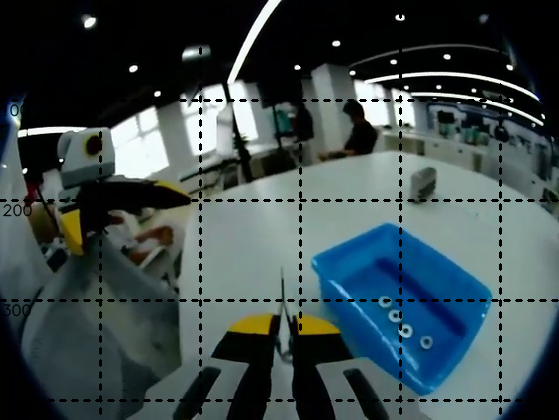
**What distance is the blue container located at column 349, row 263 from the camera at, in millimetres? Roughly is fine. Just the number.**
204

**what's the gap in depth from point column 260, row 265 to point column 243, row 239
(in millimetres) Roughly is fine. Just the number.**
76

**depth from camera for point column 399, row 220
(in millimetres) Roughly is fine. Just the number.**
305

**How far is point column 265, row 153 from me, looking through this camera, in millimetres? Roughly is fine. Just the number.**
1959

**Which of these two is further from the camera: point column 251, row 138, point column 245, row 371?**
point column 251, row 138

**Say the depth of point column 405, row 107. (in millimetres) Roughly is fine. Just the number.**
4410

